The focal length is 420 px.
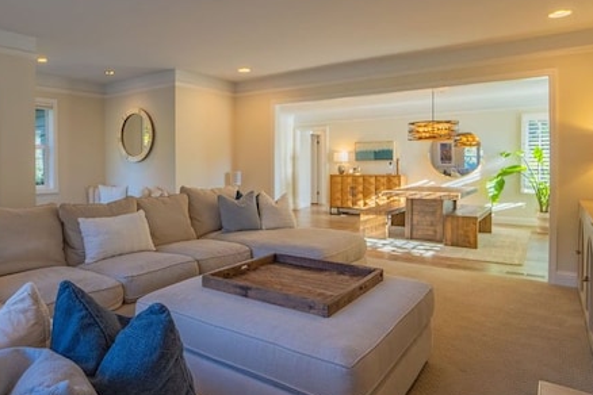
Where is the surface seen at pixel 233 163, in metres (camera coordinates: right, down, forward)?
(-1.01, -0.55, 6.48)

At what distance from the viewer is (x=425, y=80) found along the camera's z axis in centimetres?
500

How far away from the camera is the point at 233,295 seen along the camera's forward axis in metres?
2.17

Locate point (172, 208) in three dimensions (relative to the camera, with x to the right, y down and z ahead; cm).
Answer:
(-115, 10, 374)

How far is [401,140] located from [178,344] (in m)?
9.33

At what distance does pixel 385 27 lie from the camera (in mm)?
3895

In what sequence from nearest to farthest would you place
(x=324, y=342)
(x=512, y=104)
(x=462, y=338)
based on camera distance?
(x=324, y=342), (x=462, y=338), (x=512, y=104)

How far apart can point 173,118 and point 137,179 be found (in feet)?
3.85

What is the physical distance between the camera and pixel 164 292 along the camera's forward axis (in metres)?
2.21

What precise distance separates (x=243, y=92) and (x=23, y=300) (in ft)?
18.3

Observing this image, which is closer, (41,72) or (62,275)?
(62,275)

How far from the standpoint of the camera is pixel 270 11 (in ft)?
11.0

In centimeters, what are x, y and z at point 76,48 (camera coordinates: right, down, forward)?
(-237, -161, 418)

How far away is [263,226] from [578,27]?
3.47 metres

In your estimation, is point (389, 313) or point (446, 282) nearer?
point (389, 313)

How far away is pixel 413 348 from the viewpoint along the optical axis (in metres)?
2.23

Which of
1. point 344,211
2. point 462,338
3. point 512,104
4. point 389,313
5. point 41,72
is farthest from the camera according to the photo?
point 344,211

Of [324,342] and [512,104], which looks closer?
[324,342]

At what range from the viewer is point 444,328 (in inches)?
126

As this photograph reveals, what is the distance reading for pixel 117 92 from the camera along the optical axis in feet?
19.7

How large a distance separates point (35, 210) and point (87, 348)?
2.30 metres

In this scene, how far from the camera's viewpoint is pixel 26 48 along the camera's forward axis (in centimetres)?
379

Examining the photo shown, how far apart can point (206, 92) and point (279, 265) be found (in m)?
3.76
